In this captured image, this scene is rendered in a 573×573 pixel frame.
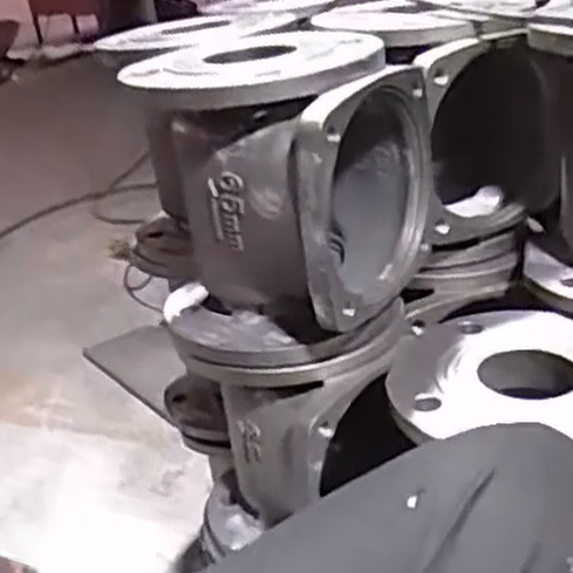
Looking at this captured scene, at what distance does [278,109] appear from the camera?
51.3cm

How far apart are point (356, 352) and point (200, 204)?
0.151 m

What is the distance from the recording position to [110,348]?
149.1 centimetres

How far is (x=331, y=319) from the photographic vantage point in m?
0.532

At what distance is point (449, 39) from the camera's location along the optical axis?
23.82 inches

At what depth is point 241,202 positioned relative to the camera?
546 mm

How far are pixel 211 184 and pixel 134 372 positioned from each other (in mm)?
916

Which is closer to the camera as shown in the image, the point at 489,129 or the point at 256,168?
the point at 256,168

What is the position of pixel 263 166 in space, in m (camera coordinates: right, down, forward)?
(-0.015, -0.075, 0.528)

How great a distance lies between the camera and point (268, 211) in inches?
20.75

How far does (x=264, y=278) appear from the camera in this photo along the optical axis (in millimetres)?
607

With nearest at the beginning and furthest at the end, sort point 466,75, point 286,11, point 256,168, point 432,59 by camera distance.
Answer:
1. point 256,168
2. point 432,59
3. point 466,75
4. point 286,11

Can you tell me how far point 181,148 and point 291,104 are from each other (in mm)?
103

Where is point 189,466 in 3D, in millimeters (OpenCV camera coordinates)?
(-133, 246, 1135)

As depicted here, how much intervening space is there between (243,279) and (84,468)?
25.49 inches

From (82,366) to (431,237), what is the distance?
0.953 meters

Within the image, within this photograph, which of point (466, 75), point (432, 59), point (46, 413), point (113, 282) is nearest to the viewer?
point (432, 59)

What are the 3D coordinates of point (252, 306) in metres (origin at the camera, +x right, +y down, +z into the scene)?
(-0.025, 0.014, 0.606)

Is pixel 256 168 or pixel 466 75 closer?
pixel 256 168

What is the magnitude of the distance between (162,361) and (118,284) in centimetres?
31.9

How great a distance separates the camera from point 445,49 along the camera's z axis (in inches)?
23.84

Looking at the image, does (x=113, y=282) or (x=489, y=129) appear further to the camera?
(x=113, y=282)

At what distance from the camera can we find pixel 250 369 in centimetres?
58.5
